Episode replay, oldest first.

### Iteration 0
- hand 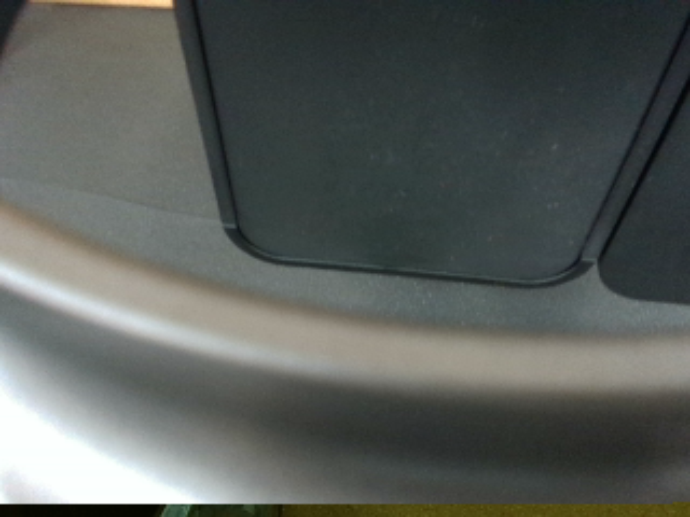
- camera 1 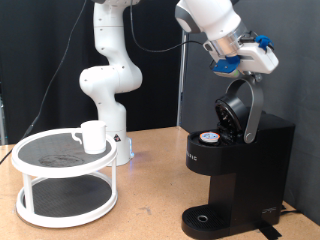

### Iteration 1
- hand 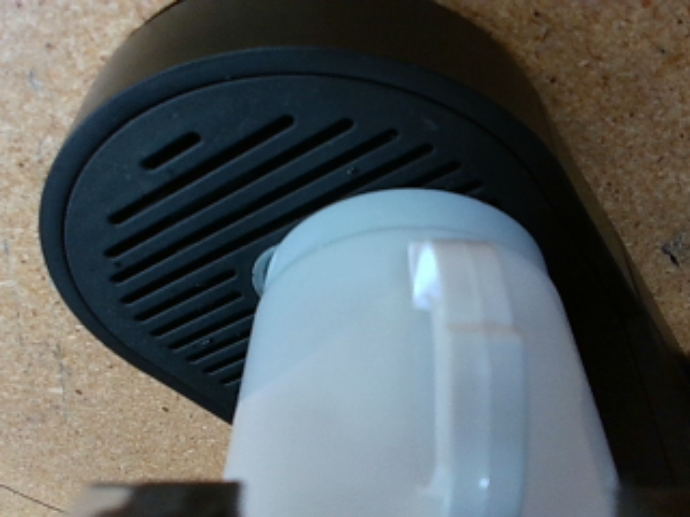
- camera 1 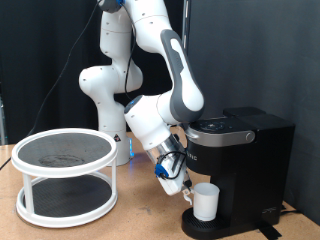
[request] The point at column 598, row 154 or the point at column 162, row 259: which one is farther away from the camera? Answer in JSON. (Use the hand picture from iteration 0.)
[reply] {"estimate": "point at column 162, row 259"}
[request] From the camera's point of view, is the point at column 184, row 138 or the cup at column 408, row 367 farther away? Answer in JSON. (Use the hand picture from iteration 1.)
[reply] {"estimate": "point at column 184, row 138"}
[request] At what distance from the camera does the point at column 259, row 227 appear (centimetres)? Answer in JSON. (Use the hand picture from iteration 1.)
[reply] {"estimate_cm": 13.8}
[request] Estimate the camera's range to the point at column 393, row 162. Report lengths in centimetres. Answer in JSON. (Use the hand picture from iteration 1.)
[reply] {"estimate_cm": 12.5}
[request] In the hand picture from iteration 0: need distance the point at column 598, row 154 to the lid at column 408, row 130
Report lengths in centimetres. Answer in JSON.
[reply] {"estimate_cm": 5.0}
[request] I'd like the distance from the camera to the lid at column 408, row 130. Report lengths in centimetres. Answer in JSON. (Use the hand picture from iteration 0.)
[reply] {"estimate_cm": 17.4}
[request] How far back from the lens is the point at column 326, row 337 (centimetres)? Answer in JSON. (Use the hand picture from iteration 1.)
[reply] {"estimate_cm": 10.8}
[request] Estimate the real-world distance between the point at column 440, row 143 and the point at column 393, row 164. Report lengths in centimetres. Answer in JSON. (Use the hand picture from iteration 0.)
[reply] {"estimate_cm": 1.5}
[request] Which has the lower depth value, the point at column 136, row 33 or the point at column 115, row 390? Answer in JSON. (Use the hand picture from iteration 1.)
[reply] {"estimate": "point at column 136, row 33"}
